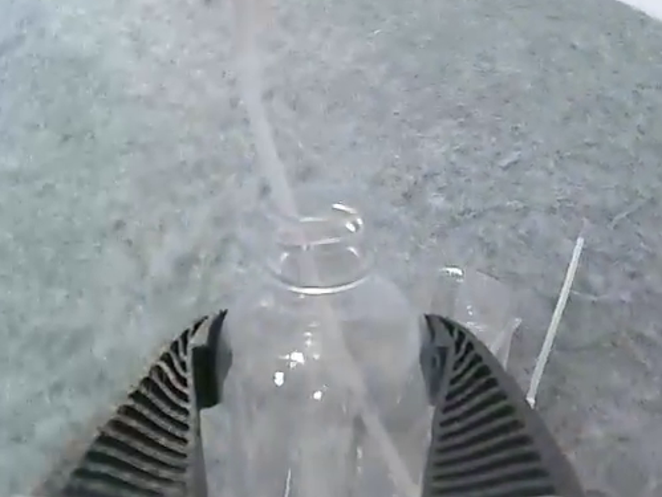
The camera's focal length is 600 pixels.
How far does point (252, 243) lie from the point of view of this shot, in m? 0.276 meters
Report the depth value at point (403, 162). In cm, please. 30.8 centimeters
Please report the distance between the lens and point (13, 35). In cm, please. 35.7 centimeters
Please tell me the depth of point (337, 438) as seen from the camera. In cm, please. 20.8 centimeters
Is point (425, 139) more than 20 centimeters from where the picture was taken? yep
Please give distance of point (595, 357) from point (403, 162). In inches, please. 5.1 inches
